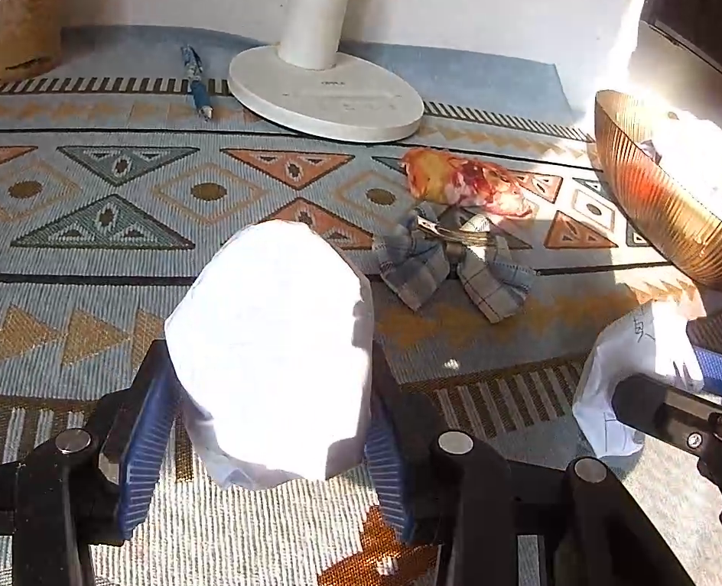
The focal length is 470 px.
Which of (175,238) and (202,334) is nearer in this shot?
(202,334)

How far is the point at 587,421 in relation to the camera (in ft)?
0.582

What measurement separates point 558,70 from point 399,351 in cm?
50.0

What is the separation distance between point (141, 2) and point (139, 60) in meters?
0.069

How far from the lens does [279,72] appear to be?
1.077 ft

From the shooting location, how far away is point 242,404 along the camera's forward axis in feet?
0.305

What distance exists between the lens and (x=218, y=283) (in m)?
0.110

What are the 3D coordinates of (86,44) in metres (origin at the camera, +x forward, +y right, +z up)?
(0.321, -0.237, 0.219)

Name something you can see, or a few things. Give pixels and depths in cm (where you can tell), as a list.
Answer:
- ribbed amber bowl (672,211)
- crumpled white paper ball (274,325): 10.3 cm

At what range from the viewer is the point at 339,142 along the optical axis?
30.7 centimetres

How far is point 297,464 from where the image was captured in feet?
0.300

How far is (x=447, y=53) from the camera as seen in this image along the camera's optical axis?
456 millimetres

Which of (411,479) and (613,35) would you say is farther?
(613,35)

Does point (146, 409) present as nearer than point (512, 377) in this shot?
Yes

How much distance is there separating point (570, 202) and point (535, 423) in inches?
8.63

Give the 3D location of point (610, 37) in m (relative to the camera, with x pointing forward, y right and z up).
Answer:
(0.499, 0.356, 0.316)

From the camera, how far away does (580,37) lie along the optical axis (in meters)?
0.488

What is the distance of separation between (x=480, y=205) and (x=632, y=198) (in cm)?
13.6
